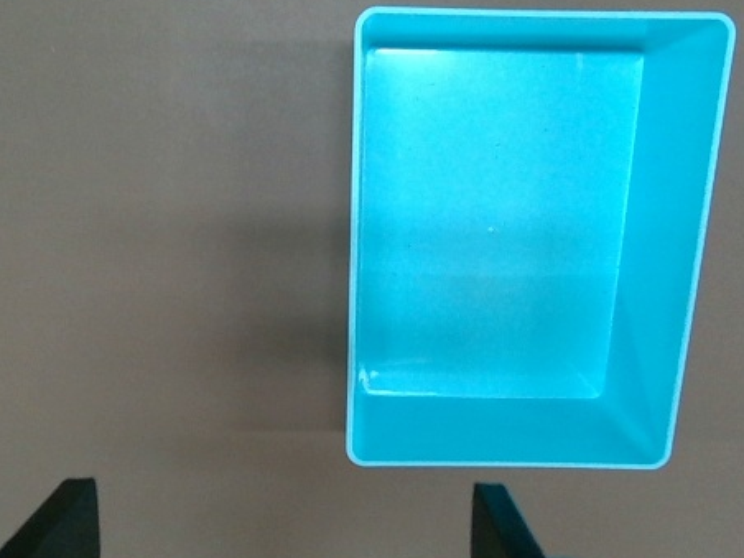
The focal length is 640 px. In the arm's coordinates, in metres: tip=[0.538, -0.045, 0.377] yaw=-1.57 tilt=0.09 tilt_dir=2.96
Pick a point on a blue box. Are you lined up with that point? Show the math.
Blue box: at (535, 153)
Where the gripper would land: (323, 246)
Error right in the image ≈ 0.172 m
Error up in the image ≈ 0.076 m
Image right, in the arm's axes = (cos(yaw), sin(yaw)) = (cos(-1.57), sin(-1.57)) = (0.001, -1.000)
Image up, in the arm's axes = (-sin(yaw), cos(yaw)) = (1.000, 0.001)
Move = error right × image right + error up × image up = 0.172 × (0.001, -1.000) + 0.076 × (1.000, 0.001) = (0.076, -0.172) m
Target = tip + move = (0.538, -0.045) + (0.076, -0.172) = (0.614, -0.217) m
Length of the move = √(0.076² + (-0.172)²) = 0.188 m
Lined up (within 0.02 m)? 0.188 ≥ 0.02, so no
